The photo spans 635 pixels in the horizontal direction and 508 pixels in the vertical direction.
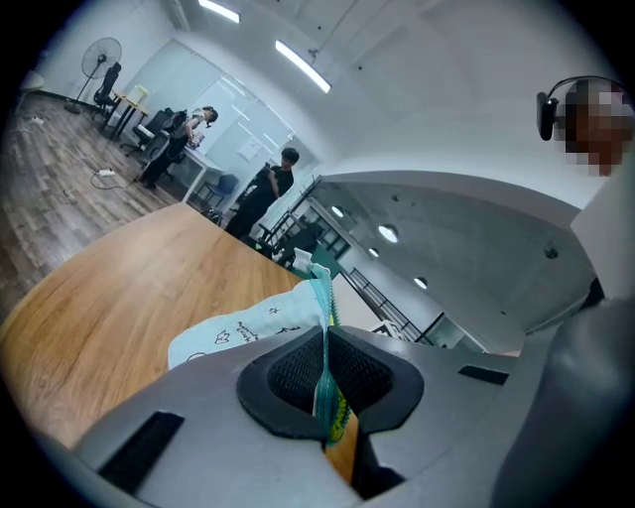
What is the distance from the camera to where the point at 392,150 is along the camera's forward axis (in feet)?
5.896

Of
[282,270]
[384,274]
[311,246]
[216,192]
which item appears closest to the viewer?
[282,270]

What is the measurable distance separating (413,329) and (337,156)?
22.695 ft

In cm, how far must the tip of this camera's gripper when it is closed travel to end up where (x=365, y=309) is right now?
74.2

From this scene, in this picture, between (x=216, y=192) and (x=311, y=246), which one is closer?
(x=311, y=246)

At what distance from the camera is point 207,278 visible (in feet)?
1.305

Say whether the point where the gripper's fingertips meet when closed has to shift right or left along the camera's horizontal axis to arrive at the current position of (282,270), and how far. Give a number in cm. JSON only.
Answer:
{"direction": "left", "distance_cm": 25.7}

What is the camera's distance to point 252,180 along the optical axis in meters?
2.889

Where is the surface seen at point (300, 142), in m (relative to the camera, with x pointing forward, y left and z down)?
(2.979, 0.530, -2.582)

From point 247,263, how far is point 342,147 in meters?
3.802

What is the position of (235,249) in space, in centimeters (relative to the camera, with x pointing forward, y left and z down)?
(67.0, 42.5, -2.2)

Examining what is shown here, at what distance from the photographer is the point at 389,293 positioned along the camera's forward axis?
666.2cm

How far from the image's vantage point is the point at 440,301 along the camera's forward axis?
578.3cm

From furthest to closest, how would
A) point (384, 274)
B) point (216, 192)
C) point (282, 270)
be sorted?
point (384, 274)
point (216, 192)
point (282, 270)

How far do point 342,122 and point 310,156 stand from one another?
1.174 m

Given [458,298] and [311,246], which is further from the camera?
[458,298]

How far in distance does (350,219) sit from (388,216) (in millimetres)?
1876

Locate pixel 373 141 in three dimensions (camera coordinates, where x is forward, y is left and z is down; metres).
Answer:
(2.575, -1.034, -2.318)

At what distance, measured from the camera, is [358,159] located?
2.433 m

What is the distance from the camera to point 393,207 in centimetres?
432.6

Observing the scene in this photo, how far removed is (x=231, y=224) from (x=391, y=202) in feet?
13.935

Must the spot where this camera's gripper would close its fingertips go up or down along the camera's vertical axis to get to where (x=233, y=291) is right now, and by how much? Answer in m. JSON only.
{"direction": "down", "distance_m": 0.071}

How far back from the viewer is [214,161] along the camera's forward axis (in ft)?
7.810

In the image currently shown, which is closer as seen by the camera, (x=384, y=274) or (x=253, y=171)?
(x=253, y=171)

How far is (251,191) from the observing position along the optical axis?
1836 mm

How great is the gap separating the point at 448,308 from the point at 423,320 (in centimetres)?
137.9

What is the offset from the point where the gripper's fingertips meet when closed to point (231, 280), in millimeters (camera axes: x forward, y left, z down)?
(372, 333, 40)
